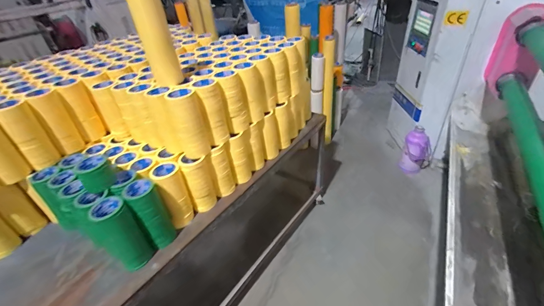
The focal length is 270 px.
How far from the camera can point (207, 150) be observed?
3.276 feet

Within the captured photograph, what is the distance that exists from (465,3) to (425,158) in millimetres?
1050

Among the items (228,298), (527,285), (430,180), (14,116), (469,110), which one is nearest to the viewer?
(14,116)

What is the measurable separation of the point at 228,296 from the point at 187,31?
156.2 centimetres

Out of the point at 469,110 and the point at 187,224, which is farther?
the point at 469,110

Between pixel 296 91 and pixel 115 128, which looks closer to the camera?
pixel 115 128

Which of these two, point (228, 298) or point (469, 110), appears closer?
point (228, 298)

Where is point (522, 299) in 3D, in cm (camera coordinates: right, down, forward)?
(96.4, 56.3, 102.9)

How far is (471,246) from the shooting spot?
1207 mm

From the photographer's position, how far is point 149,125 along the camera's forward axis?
1.00 metres

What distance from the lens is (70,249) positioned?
0.99m

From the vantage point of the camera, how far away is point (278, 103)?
1240mm

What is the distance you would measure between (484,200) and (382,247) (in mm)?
636

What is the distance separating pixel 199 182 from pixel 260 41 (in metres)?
0.80

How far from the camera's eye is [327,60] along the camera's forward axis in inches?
82.77

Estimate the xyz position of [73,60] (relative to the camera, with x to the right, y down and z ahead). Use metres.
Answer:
(-0.931, -0.434, 1.258)

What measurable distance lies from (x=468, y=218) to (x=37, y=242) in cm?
189.1

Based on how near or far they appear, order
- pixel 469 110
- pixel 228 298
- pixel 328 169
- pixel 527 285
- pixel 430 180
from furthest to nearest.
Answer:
pixel 328 169 → pixel 430 180 → pixel 469 110 → pixel 228 298 → pixel 527 285

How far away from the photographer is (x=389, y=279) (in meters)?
1.57

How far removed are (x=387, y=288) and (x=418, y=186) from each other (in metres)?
0.91

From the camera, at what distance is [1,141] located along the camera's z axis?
2.952 feet

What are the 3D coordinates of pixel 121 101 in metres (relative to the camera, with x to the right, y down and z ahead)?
(-0.576, -0.195, 1.023)

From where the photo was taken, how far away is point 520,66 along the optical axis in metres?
1.55
